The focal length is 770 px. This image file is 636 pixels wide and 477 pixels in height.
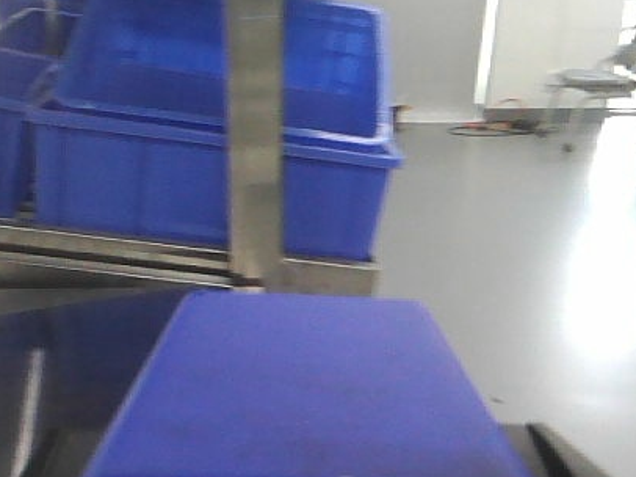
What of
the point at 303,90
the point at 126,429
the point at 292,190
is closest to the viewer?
the point at 126,429

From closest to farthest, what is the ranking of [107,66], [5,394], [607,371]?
[5,394] < [107,66] < [607,371]

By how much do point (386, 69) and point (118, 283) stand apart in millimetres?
454

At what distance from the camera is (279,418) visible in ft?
0.267

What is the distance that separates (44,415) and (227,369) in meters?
0.623

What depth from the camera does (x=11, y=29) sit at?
1.449m

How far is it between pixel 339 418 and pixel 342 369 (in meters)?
0.013

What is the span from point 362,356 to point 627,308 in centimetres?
264.2

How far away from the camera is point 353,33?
1186 mm

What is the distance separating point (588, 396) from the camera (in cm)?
205.8

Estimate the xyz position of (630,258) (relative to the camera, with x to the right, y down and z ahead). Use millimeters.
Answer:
(1166, 75, 2942)

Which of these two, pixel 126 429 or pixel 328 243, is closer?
pixel 126 429

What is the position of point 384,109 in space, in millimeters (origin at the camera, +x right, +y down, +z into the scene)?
(83, -162, 980)

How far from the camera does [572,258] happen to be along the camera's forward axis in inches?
116.20

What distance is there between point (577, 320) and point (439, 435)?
2.524 meters

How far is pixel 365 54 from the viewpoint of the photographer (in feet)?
3.918

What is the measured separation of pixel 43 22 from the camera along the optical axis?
1.617 meters

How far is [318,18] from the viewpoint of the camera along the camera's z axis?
3.849 feet

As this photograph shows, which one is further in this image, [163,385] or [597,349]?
[597,349]

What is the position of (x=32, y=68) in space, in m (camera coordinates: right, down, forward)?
(-0.456, -0.271, 1.236)

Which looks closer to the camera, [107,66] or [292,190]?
[292,190]

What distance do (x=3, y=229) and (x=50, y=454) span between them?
0.912m

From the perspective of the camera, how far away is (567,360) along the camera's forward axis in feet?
7.327
